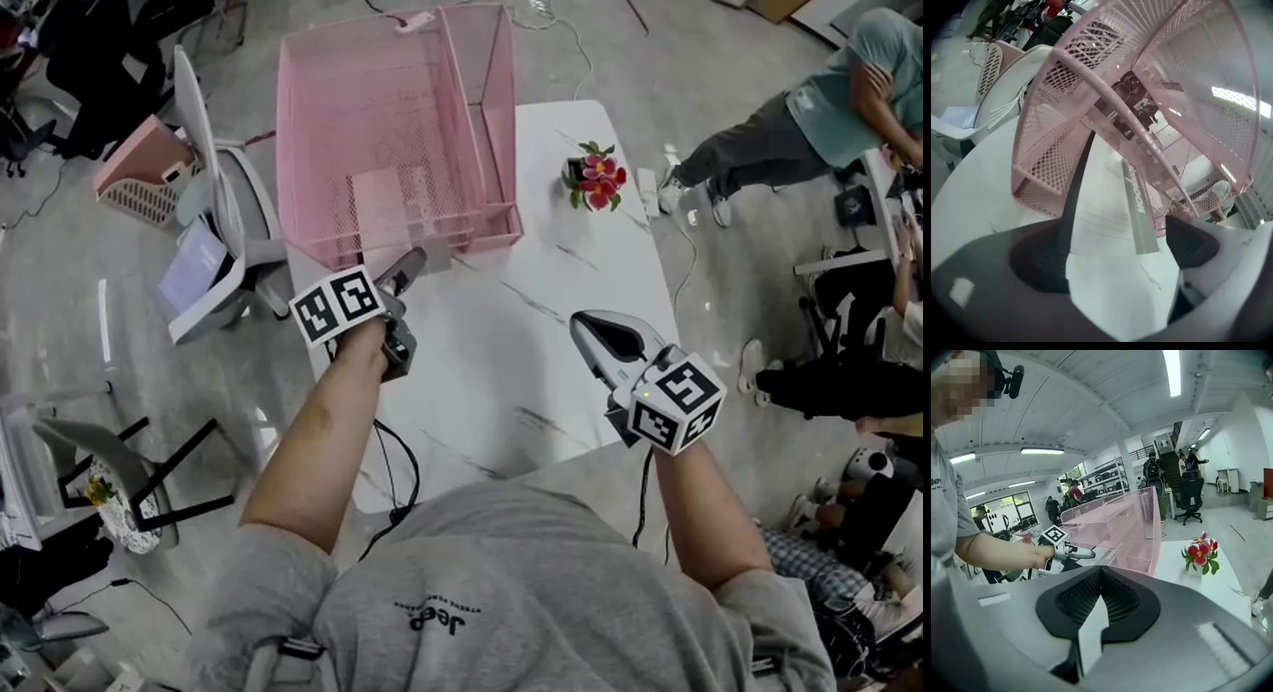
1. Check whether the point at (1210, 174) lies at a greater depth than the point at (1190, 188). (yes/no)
no
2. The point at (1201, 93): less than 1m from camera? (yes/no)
no
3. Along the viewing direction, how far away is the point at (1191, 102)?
1.92m
